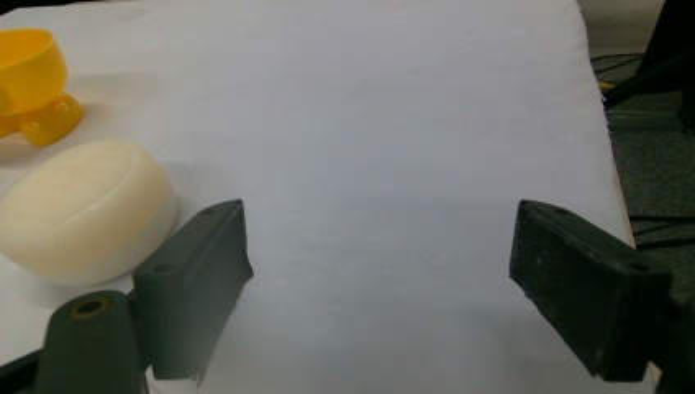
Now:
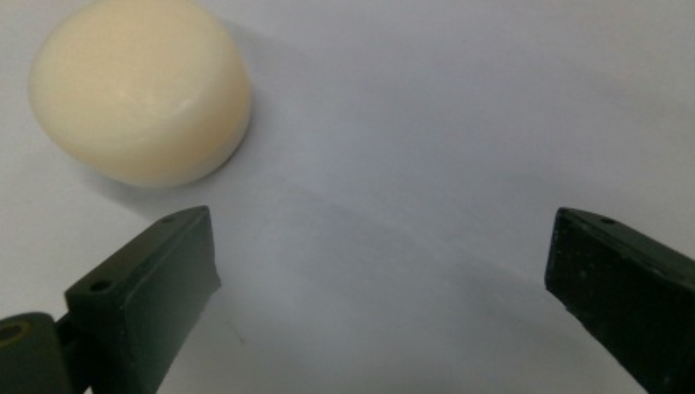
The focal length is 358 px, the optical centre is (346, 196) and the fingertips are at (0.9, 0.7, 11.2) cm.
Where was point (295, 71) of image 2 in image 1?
[214, 178]
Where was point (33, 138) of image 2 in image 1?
out of view
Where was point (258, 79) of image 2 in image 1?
[184, 191]
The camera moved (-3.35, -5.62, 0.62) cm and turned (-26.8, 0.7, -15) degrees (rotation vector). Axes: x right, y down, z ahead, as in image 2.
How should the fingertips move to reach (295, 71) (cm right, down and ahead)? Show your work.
Same point in image 1: (214, 178)
Lens distortion: small
Without the rotation = (214, 178) rotated by (26.8, -0.7, 15) degrees = (221, -50)
Shift in y = -50 - 71 = -121 px
Pixels from centre = -50 - 196 = -246 px
Depth = (focal length · move down - pixels from centre · move ahead) / shift = (358 · (-5.62) - (-246) · 0.62) / (-121) = (-2011.96 - (-152.52)) / (-121) = -1859.44 / (-121) = 15.4 cm
Right of the camera = (x - centre x) · depth / focal length = (295 - 346) · 15.4 / 358 = -2.2 cm
Down from the camera = (y - centre y) · depth / focal length = (71 - 196) · 15.4 / 358 = -5.4 cm
Offset = (right, down, depth) - fingertips = (-2.2, -5.4, 15.4) - (0.9, 0.7, 11.2) = (-3.1, -6.1, 4.2) cm
Is that point where the fingertips would close? no
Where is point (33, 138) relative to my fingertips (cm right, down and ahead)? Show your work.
Same point in image 1: out of view, so can't triangulate
Depth ≈ 14.6 cm
Right of the camera = (x - centre x) · depth / focal length = (33 - 346) · 14.6 / 358 = -12.8 cm
Down from the camera = (y - centre y) · depth / focal length = (138 - 196) · 14.6 / 358 = -2.4 cm
Offset = (right, down, depth) - fingertips = (-12.8, -2.4, 14.6) - (0.9, 0.7, 11.2) = (-13.7, -3.1, 3.4) cm
Is that point where the fingertips would close? no
